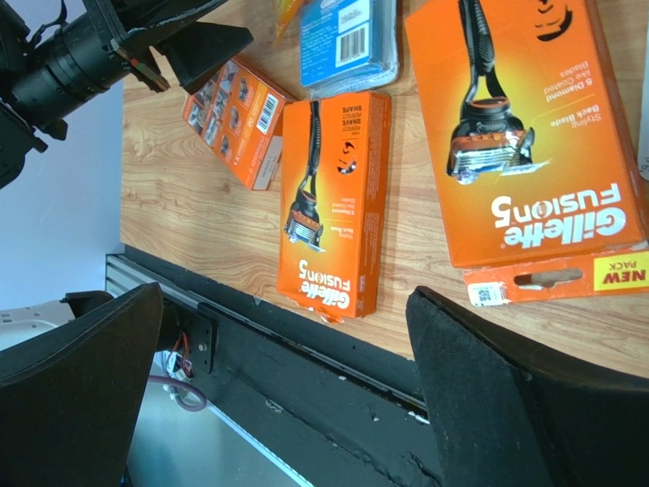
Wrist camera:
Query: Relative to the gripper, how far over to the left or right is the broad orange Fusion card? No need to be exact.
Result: 14 cm to the right, more or less.
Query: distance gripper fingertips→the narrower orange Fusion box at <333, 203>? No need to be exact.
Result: The gap is 21 cm.
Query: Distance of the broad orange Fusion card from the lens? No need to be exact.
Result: Estimated at 24 cm.
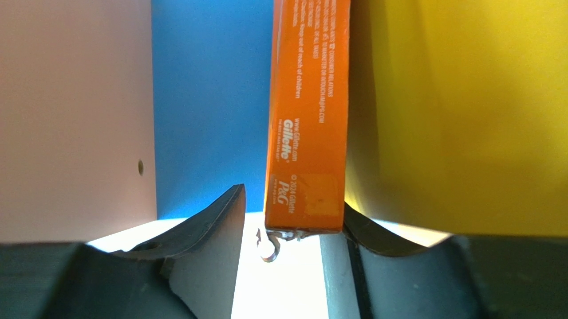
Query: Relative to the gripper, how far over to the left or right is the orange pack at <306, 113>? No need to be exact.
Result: 1 cm to the right, more or less.
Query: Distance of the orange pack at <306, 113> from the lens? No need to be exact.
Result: Estimated at 9 cm.
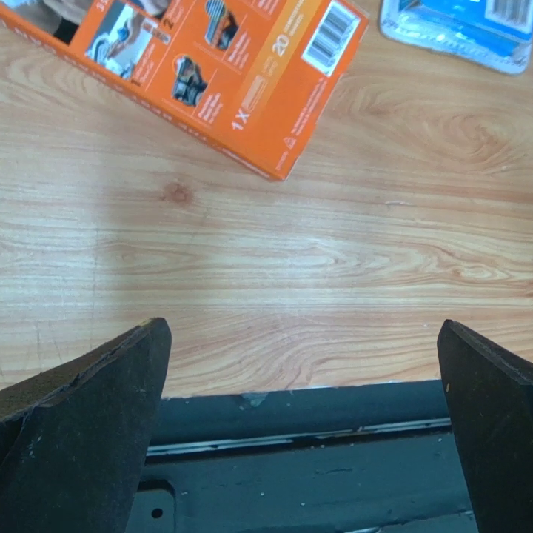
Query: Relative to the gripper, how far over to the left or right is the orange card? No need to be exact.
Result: 5 cm to the left, more or less.
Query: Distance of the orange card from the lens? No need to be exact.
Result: Estimated at 23 cm.
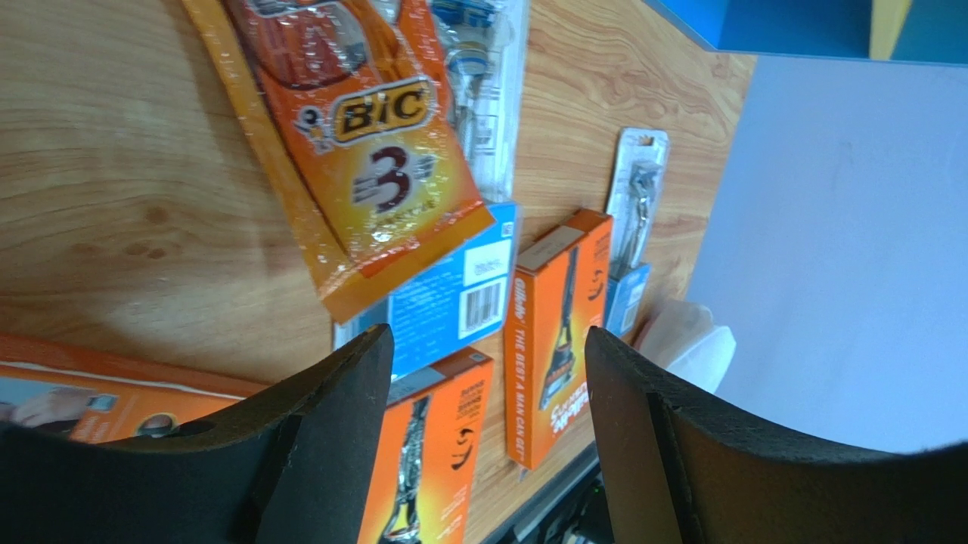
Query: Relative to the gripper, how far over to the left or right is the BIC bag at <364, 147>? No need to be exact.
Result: 4 cm to the left, more or less.
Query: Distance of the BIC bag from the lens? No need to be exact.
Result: Estimated at 15 cm.
